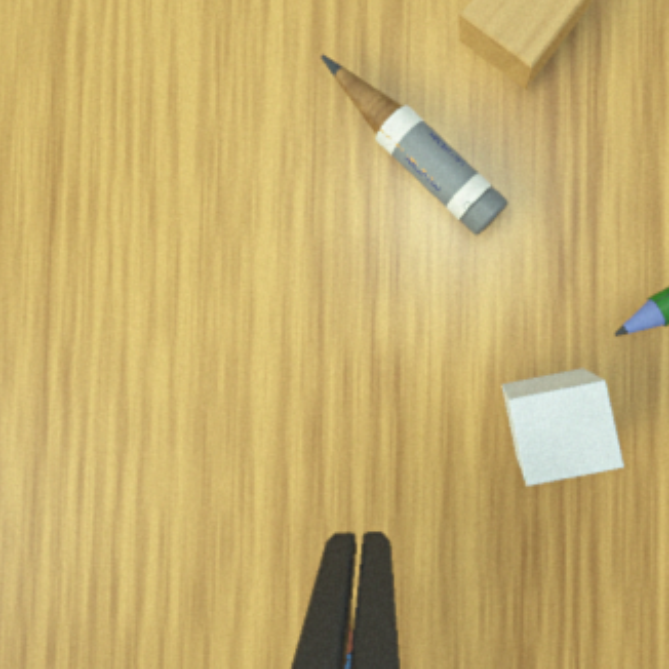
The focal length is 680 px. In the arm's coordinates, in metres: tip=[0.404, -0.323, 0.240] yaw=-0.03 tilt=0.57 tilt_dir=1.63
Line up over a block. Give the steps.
Block: pixel (563, 425)
Where the gripper would land: (424, 390)
Offset right in the picture ~ 0.049 m
Offset up in the picture ~ -0.006 m
Picture right, in the arm's axes = (cos(yaw), sin(yaw)) = (cos(-0.03), sin(-0.03)) = (1.000, -0.030)
Picture up, in the arm's axes = (-sin(yaw), cos(yaw)) = (0.030, 1.000)
Move = offset right * picture right + offset up * picture up = 0.049 * (1.000, -0.030) + (-0.006) * (0.030, 1.000) = (0.049, -0.007) m
Target = tip + move = (0.404, -0.323) + (0.049, -0.007) = (0.453, -0.330) m
Length of the move = sqrt(0.049**2 + (-0.007)**2) = 0.049 m
Already lined up (within 0.02 m)? 0.049 >= 0.02, so no
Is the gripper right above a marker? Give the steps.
Marker: pixel (423, 152)
Where the gripper would land: (424, 390)
Offset right in the picture ~ 0.001 m
Offset up in the picture ~ 0.093 m
Picture right, in the arm's axes = (cos(yaw), sin(yaw)) = (cos(-0.03), sin(-0.03)) = (1.000, -0.030)
Picture up, in the arm's axes = (-sin(yaw), cos(yaw)) = (0.030, 1.000)
Move = offset right * picture right + offset up * picture up = 0.001 * (1.000, -0.030) + 0.093 * (0.030, 1.000) = (0.004, 0.093) m
Target = tip + move = (0.404, -0.323) + (0.004, 0.093) = (0.408, -0.230) m
Length of the move = sqrt(0.004**2 + 0.093**2) = 0.093 m
Lined up (within 0.02 m)? 0.093 >= 0.02, so no
